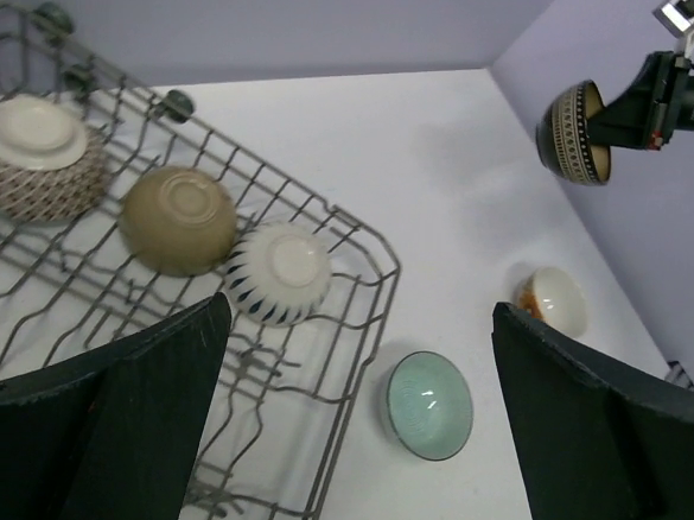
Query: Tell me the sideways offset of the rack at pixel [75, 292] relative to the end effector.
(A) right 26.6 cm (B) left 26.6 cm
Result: (B)
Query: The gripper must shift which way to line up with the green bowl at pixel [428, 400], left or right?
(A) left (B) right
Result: (B)
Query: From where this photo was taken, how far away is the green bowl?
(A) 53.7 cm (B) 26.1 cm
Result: (A)
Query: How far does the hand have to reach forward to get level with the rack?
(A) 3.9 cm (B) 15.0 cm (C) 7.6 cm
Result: (B)
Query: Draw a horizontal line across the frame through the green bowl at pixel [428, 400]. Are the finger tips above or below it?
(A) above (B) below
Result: (A)
